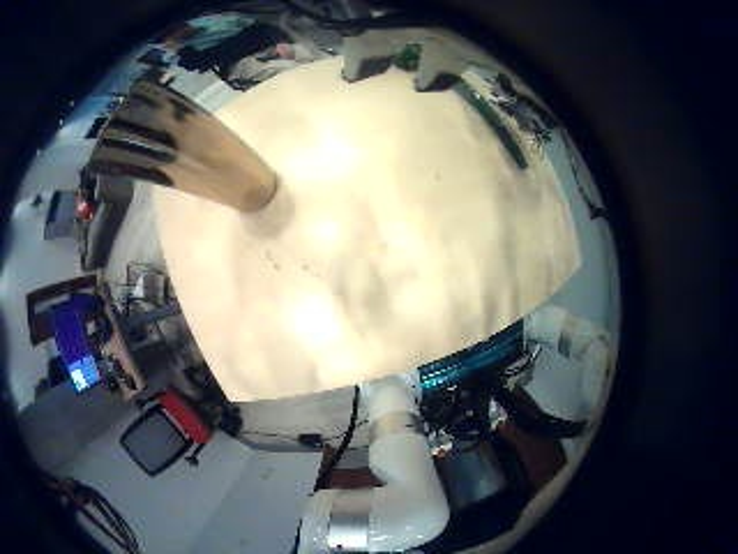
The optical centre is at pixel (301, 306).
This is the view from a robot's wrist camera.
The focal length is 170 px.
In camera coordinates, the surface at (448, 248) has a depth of 22.8 centimetres.
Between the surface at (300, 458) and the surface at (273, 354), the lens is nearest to the surface at (273, 354).
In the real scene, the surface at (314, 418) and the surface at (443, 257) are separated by 145.5 centimetres, point to point.
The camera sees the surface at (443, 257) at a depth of 23.4 centimetres.
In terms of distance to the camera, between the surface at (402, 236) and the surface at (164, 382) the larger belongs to the surface at (164, 382).
